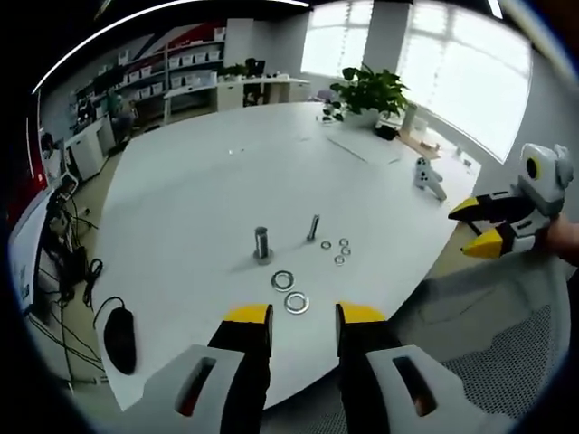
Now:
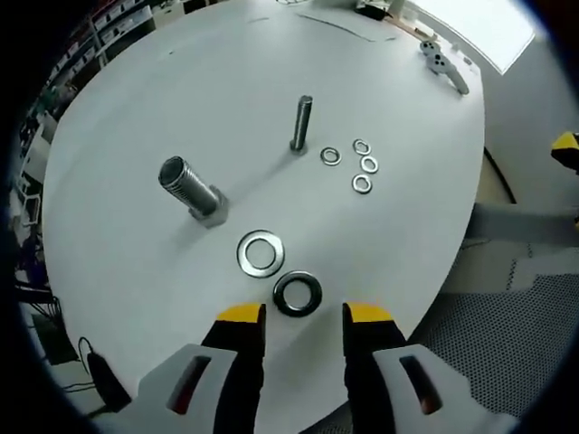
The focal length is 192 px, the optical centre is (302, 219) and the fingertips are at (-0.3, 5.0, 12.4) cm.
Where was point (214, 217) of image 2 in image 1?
[265, 259]
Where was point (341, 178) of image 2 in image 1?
[329, 256]
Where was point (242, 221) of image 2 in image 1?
[278, 265]
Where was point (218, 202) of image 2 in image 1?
[269, 253]
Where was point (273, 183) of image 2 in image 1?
[296, 252]
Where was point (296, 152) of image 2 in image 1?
[309, 240]
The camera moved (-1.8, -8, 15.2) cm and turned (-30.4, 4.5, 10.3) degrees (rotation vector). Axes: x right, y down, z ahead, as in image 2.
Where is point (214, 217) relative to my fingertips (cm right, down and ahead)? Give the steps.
Same point in image 1: (265, 259)
Lens distortion: small
With the camera's turn undone = (265, 259) rotated by (30.4, -4.5, -10.3) degrees = (246, 163)
Shift in y = 163 - 217 = -54 px
Pixels from centre = 163 - 219 = -56 px
Depth = (focal length * move down - pixels from centre * move ahead) / shift = (192 * (-8) - (-56) * 15.2) / (-54) = (-1536 - (-851.2)) / (-54) = -684.8 / (-54) = 12.7 cm
Right of the camera ≈ -6.3 cm
Down from the camera ≈ -0.2 cm
Offset = (right, down, depth) - fingertips = (-6.3, -0.2, 12.7) - (-0.3, 5.0, 12.4) = (-6.0, -5.2, 0.3) cm
Is that point where the fingertips would close? no
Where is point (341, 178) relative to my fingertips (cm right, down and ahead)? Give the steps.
Same point in image 1: (329, 256)
Lens distortion: too large to triangulate
Depth ≈ 16.2 cm
Right of the camera ≈ 3.4 cm
Down from the camera ≈ -3.6 cm
Offset = (right, down, depth) - fingertips = (3.4, -3.6, 16.2) - (-0.3, 5.0, 12.4) = (3.7, -8.6, 3.8) cm
Is that point where the fingertips would close? no
